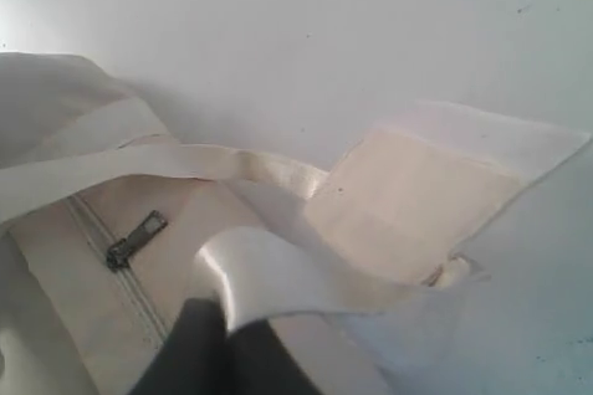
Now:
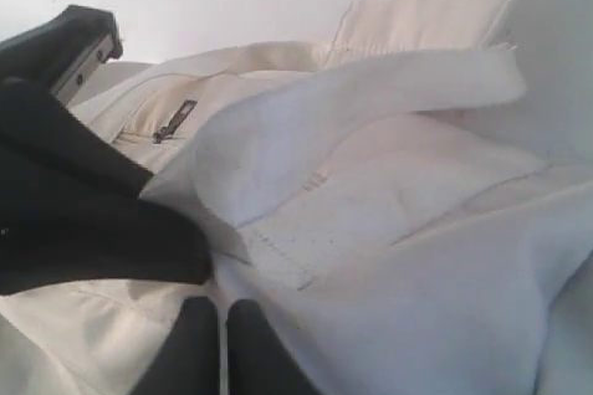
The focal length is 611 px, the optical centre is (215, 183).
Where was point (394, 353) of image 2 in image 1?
out of view
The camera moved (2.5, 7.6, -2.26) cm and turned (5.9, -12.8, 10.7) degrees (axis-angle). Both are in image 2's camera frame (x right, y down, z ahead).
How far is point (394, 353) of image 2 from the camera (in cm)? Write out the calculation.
Same point in image 1: out of view, so can't triangulate
Depth ≈ 14.5 cm
